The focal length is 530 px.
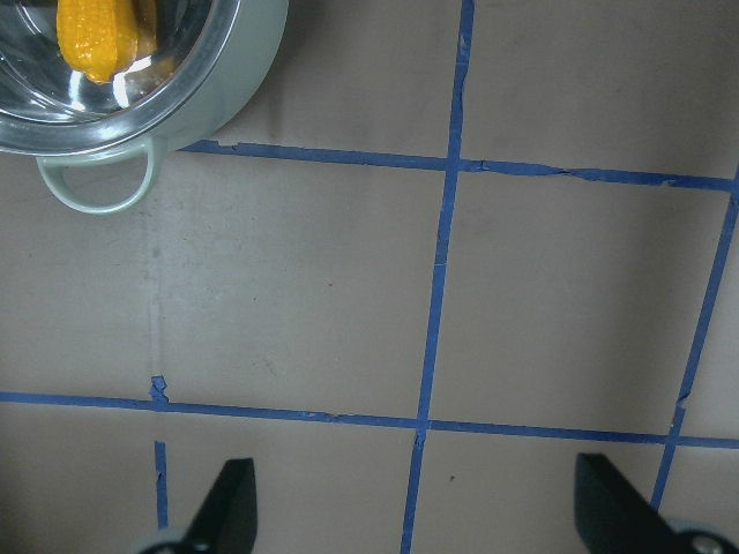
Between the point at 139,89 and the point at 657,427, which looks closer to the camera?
the point at 139,89

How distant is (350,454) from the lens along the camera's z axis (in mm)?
507

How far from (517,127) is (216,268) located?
276 millimetres

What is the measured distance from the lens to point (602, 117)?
422mm

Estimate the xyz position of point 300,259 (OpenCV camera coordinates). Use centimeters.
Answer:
(-6.5, -1.2, 45.6)

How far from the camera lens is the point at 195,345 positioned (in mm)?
478

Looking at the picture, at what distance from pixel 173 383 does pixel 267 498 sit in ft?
0.479

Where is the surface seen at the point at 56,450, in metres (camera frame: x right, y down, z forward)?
(-0.307, 0.170, 0.508)

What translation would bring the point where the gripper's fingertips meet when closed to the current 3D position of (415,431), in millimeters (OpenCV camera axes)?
(25, 88, 340)

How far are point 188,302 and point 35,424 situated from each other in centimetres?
19.9

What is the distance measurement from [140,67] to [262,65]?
0.307 feet

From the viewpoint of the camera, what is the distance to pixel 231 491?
12.6cm

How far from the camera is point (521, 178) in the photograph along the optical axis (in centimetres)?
43.6

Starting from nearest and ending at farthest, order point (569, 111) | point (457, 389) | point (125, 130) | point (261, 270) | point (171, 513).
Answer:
point (125, 130) → point (569, 111) → point (261, 270) → point (457, 389) → point (171, 513)

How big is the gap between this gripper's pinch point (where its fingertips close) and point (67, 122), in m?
0.281

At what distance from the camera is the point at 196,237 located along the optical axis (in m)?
0.451

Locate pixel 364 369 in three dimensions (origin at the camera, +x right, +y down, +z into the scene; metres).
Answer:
(-0.011, 0.087, 0.483)

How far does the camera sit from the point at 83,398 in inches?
19.40

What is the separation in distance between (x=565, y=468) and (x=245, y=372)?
0.316 meters

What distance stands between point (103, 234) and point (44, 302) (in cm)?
8.6

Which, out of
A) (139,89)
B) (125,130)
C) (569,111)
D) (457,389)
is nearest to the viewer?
(125,130)

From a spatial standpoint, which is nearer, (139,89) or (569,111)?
(139,89)

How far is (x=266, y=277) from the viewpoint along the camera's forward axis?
460 mm

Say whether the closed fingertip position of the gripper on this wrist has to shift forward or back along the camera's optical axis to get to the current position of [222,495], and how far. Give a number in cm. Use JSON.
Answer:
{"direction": "back", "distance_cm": 3.6}

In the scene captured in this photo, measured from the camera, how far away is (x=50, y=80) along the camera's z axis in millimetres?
373

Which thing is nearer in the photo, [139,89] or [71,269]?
[139,89]

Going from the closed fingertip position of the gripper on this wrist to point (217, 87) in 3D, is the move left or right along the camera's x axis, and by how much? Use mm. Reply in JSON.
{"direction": "left", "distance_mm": 105}
